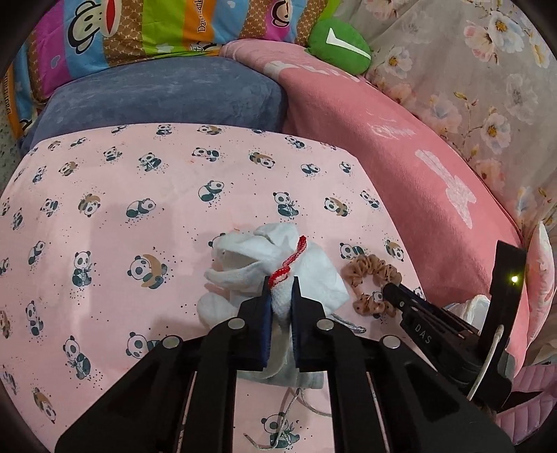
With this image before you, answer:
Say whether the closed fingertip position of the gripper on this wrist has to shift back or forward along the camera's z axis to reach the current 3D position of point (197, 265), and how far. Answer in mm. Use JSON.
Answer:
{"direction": "forward", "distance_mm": 41}

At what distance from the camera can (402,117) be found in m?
0.61

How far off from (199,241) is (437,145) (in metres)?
0.83

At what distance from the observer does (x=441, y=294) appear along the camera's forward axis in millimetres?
367

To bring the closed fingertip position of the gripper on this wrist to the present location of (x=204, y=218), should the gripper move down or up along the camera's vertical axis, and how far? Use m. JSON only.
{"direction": "up", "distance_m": 0.044}

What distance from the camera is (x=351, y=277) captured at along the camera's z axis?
0.21 meters

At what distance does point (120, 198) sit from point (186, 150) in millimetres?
106

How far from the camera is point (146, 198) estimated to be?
189 mm

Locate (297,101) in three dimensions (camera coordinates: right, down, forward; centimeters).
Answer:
(3.9, -34.7, 51.5)

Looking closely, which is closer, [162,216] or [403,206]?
[162,216]

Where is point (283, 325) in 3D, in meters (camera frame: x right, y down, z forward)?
(0.000, 0.051, 0.106)

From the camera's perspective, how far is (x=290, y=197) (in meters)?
0.25

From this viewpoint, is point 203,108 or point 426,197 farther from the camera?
point 203,108

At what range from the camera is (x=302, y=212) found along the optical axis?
24.5 cm

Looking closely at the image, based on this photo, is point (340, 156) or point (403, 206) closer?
point (340, 156)

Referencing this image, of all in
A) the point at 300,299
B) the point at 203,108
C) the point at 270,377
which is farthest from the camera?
the point at 203,108

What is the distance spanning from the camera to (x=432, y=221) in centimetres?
34.9

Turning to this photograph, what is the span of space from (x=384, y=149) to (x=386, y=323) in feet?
1.11

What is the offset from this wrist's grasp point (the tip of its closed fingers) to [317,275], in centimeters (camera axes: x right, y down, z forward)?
(2.3, -0.3, 1.3)

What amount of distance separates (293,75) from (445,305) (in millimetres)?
714

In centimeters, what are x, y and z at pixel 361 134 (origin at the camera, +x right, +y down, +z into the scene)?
(16.8, -20.3, 41.0)

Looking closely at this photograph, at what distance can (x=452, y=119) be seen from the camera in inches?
25.42

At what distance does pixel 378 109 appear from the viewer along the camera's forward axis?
1.686ft

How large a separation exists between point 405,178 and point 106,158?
0.51m

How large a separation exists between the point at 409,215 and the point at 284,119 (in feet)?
1.51

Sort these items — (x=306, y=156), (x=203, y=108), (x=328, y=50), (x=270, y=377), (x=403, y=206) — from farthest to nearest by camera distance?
1. (x=328, y=50)
2. (x=203, y=108)
3. (x=403, y=206)
4. (x=306, y=156)
5. (x=270, y=377)

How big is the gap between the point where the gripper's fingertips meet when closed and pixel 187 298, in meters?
0.08
